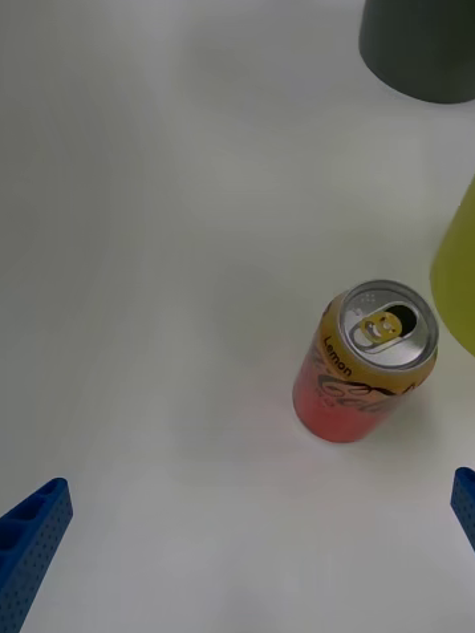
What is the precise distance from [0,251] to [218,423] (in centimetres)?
21.1

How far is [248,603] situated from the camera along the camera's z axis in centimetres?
31.0

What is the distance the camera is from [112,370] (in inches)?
14.64

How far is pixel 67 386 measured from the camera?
0.362 meters

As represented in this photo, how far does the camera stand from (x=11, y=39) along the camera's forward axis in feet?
1.683

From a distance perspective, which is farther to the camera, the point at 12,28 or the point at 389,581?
the point at 12,28

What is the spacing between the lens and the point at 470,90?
533 mm

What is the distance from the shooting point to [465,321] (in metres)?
0.388

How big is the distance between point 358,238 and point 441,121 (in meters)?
0.188

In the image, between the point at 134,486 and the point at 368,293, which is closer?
the point at 368,293

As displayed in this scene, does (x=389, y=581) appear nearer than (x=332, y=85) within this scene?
Yes

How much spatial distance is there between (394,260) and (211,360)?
18.1 cm

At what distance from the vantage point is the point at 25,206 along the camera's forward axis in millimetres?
427

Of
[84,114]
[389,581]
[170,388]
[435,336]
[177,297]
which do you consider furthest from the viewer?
[84,114]

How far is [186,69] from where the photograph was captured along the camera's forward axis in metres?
0.532

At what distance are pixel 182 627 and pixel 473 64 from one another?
1.766 feet

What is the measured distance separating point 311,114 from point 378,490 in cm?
36.4

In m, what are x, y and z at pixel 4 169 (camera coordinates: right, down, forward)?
(-0.191, -0.121, 0.441)

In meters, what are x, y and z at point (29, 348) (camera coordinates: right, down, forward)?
(-0.145, 0.023, 0.371)

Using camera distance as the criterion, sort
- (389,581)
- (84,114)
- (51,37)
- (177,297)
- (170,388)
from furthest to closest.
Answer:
(51,37), (84,114), (177,297), (170,388), (389,581)

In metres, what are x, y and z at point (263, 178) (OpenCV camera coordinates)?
(0.024, -0.124, 0.475)

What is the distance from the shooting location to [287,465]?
352 millimetres

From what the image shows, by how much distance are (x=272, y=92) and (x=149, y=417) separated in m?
0.355
